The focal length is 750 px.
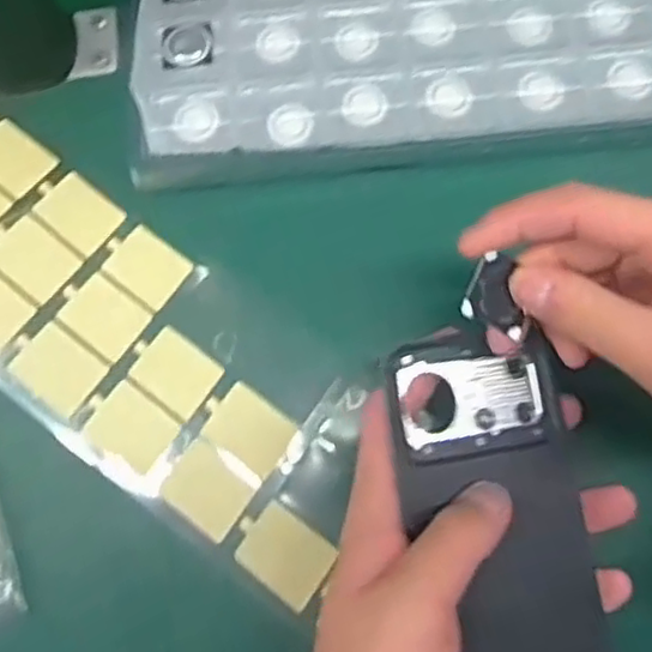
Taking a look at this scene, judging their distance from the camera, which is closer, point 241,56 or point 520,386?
point 520,386

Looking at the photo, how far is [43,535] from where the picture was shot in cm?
33.8

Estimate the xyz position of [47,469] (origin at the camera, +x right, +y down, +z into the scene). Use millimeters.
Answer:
(-118, 57, 340)

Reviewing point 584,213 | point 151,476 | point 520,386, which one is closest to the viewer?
point 584,213

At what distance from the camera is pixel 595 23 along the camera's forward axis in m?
0.359

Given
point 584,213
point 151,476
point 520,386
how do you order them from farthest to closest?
1. point 151,476
2. point 520,386
3. point 584,213

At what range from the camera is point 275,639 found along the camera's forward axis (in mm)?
331

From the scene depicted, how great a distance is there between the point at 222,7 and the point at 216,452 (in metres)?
0.220

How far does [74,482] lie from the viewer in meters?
0.340

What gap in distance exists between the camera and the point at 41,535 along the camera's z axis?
33.8 cm

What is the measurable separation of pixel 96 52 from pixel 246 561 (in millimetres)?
254

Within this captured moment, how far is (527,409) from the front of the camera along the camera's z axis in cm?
30.4

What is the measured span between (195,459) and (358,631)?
0.360 feet

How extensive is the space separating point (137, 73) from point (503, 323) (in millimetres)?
215

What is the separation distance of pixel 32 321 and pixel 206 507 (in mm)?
111

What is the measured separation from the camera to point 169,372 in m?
0.348

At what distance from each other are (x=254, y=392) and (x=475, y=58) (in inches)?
7.62

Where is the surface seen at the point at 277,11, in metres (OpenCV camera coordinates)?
(-0.026, -0.164, 0.368)

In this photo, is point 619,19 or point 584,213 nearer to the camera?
point 584,213

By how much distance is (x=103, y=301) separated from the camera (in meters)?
0.351

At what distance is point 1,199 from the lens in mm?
343

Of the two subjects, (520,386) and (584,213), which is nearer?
(584,213)

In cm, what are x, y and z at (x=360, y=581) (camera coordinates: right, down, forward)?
(1.1, 8.0, 26.8)
